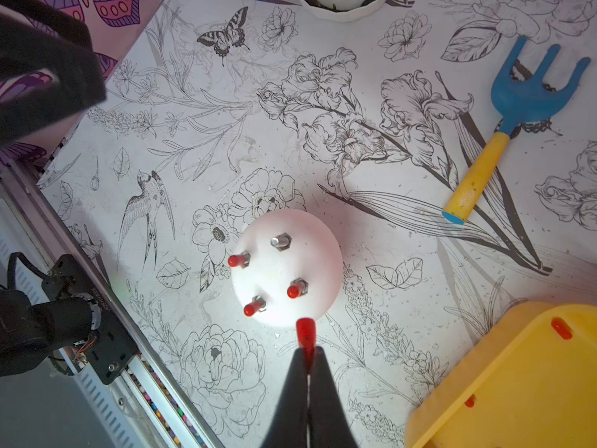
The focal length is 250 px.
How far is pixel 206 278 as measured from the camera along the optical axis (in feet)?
1.203

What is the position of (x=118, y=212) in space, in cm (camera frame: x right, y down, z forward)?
(-28.6, -1.7, 41.1)

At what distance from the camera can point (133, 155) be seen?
1.343ft

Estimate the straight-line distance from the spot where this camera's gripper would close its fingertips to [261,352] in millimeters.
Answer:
274

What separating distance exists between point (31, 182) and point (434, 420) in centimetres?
68.6

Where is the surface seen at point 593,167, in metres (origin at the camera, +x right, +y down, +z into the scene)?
(0.318, -0.057, 0.260)

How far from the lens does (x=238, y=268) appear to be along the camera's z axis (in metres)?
0.237

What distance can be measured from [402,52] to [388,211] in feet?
0.628

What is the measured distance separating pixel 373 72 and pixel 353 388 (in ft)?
1.222

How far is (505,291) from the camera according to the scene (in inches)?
10.82

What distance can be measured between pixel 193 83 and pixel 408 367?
0.470 m

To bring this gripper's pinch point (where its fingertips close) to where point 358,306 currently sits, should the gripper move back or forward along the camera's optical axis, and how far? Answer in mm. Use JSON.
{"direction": "forward", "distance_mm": 217}

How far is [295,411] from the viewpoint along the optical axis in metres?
0.067

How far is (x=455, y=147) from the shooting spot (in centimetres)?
29.5

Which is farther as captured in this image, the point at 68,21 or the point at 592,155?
the point at 592,155

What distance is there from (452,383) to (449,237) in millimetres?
144

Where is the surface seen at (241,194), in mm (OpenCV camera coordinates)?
(-80, -40, 359)

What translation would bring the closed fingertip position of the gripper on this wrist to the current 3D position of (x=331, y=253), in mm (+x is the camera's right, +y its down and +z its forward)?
(28, -23, 144)

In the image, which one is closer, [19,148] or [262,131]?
[262,131]

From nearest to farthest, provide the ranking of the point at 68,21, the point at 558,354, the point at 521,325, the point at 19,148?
the point at 68,21 < the point at 521,325 < the point at 558,354 < the point at 19,148

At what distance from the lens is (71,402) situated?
1.345 ft

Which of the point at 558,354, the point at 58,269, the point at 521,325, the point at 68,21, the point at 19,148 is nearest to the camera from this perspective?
the point at 68,21

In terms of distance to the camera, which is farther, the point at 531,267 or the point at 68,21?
the point at 531,267

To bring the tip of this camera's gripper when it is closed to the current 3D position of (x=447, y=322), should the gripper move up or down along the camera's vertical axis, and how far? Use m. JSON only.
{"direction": "down", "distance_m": 0.057}

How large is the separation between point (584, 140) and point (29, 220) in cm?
80.7

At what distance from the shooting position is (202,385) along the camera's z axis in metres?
0.360

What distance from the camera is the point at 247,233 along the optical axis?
244 mm
